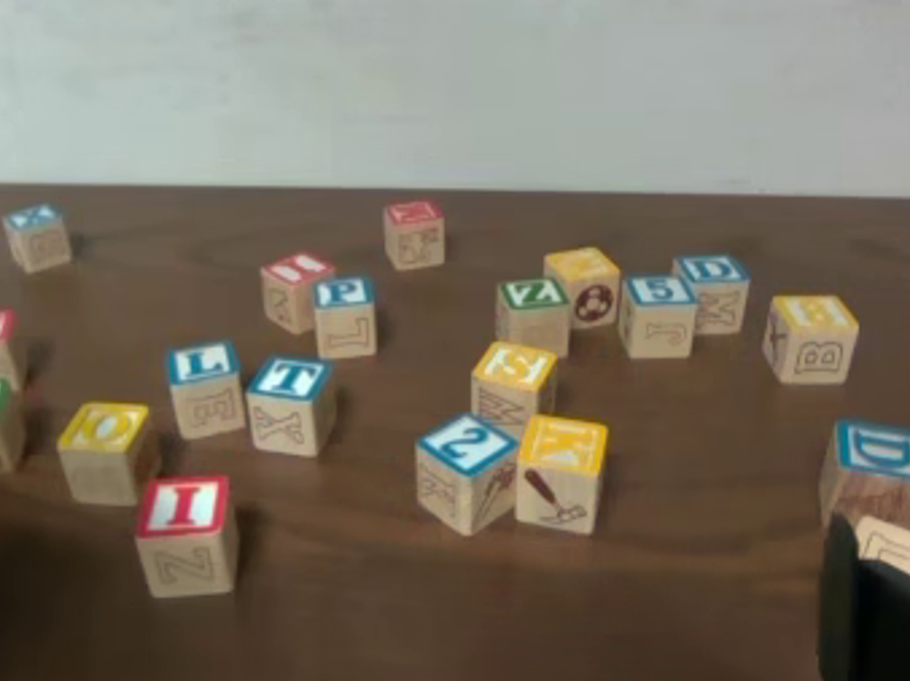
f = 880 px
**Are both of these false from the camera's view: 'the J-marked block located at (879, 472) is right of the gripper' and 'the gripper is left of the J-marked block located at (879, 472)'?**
no

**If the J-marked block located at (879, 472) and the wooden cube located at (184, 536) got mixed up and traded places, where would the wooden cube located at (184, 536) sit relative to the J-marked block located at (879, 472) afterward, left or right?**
right

